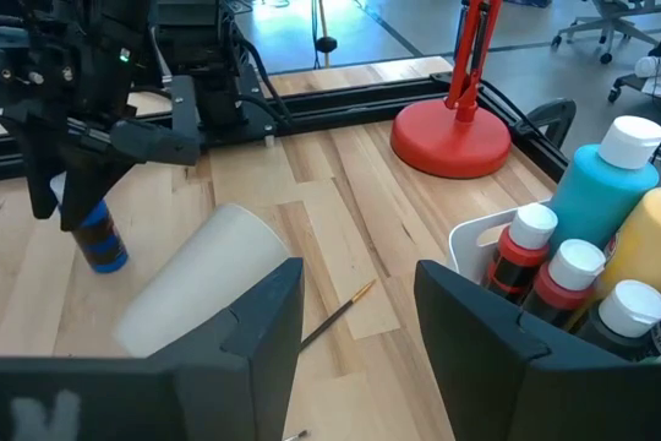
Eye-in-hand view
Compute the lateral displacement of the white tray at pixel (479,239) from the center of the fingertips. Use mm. 112 millimeters right
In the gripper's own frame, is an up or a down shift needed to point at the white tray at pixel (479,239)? down
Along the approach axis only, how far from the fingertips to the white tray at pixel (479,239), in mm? approximately 201 millimeters
